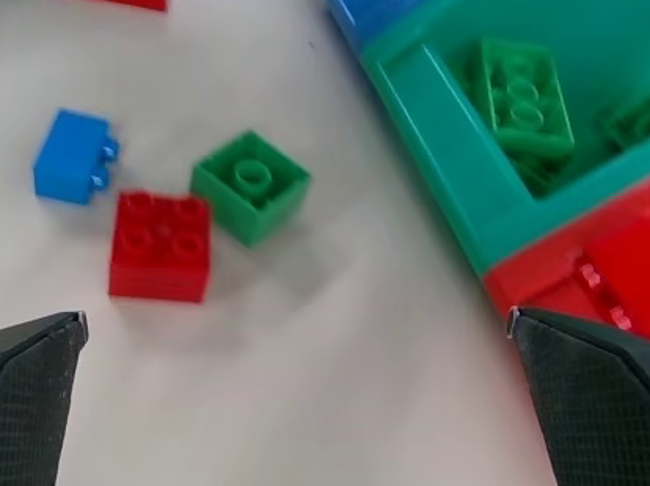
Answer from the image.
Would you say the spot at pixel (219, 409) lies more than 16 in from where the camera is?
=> nope
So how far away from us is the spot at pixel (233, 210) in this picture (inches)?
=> 8.5
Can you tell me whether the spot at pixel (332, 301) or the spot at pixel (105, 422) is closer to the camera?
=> spot at pixel (105, 422)
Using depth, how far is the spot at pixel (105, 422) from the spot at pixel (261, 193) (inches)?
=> 3.7
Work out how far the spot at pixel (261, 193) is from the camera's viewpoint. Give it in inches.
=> 8.7
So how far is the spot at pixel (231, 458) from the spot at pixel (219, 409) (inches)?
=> 0.6
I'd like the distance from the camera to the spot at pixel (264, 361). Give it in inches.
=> 7.7
